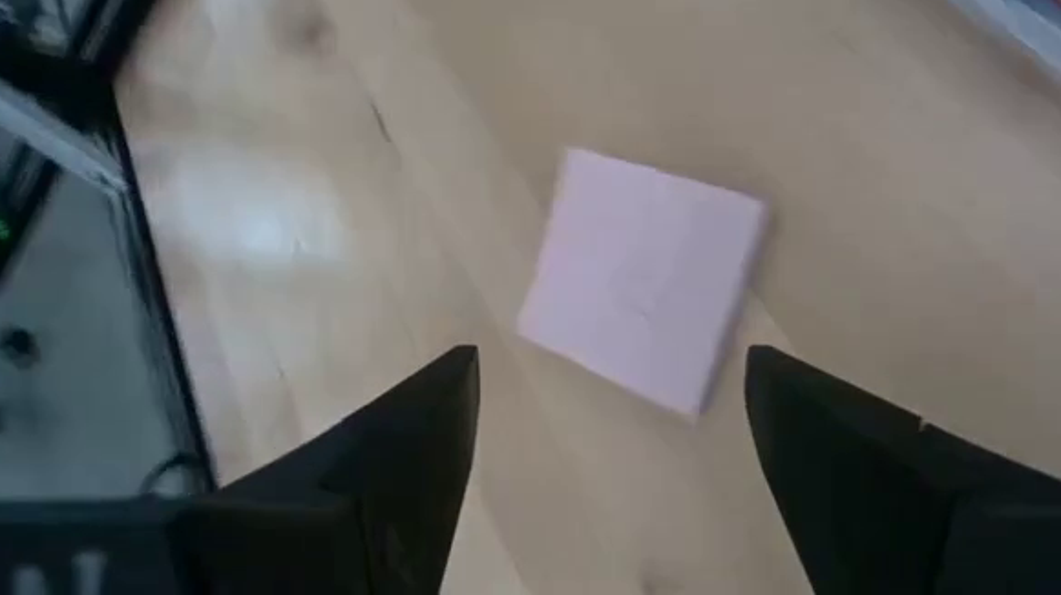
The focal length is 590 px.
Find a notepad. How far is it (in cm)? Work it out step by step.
Location: (645, 276)
Edge pixels: (611, 379), (669, 174)
Size in the image = sqrt((669 - 611)**2 + (379 - 174)**2) = 213 px
Physical size ~ 7.5 cm
Depth = focal length * physical size / size in the image = 590 * 7.5 / 213 = 20.8 cm
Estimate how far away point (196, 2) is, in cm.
44.1
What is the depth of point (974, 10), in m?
0.163
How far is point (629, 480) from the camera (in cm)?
20.7
